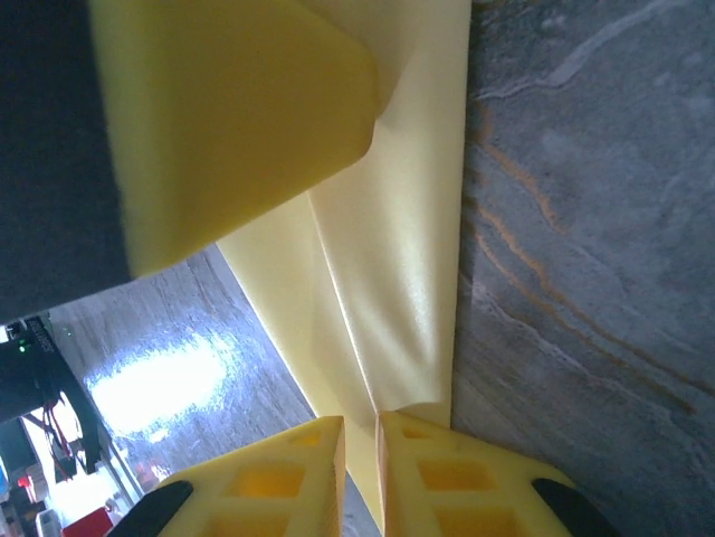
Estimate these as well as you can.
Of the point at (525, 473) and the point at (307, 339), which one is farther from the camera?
the point at (307, 339)
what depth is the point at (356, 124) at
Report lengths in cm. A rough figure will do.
approx. 6 centimetres
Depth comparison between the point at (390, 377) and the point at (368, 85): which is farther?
the point at (390, 377)
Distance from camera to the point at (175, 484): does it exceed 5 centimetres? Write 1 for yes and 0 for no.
1
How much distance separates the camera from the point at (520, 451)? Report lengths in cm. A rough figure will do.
approx. 7 centimetres
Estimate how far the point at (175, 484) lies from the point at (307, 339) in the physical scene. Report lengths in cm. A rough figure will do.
approx. 5 centimetres
